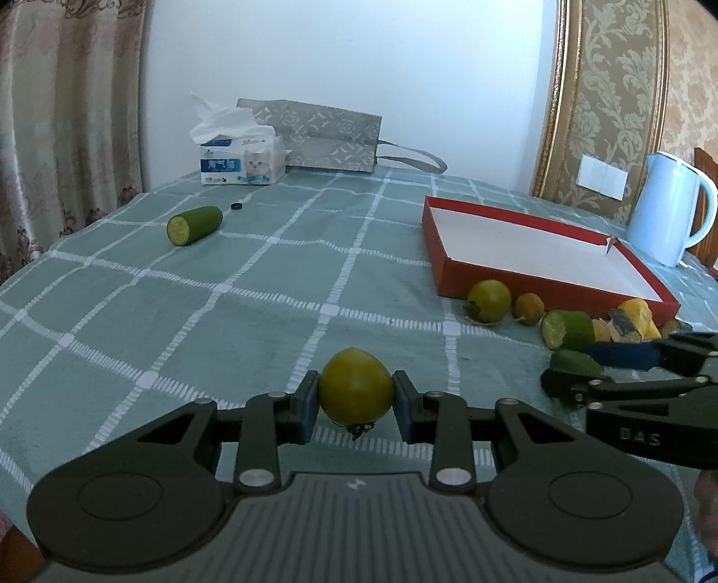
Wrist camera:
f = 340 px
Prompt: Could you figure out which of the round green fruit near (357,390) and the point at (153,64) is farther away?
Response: The point at (153,64)

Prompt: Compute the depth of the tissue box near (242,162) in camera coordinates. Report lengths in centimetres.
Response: 48.6 centimetres

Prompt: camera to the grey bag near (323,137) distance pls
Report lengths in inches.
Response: 23.2 inches

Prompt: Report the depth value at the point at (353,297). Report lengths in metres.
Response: 0.265 metres

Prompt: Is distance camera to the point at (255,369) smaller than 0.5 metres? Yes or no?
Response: Yes

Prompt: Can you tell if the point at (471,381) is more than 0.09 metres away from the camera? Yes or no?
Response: Yes

